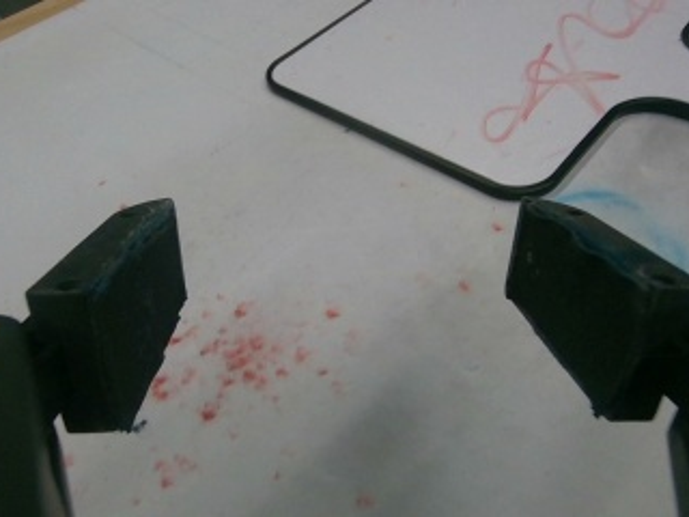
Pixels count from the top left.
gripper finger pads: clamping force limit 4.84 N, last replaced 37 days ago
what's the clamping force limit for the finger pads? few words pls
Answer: 4.84 N
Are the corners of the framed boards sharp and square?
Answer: No, they're rounded.
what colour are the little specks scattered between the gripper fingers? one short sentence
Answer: The specks are red.
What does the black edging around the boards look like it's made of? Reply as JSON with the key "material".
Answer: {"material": "plastic or rubber"}
Find the distance between the small whiteboard seen at (x=448, y=89) and point (x=390, y=449).
Answer: The distance is about 0.163 m.
What's the camera's distance to the red scribble seen at (x=558, y=80)?
Answer: Maybe 0.214 m.
does the small whiteboard seen at (x=448, y=89) sit closer to the lens than point (x=397, y=485) does
Write 1 for yes and 0 for no.
Answer: 0
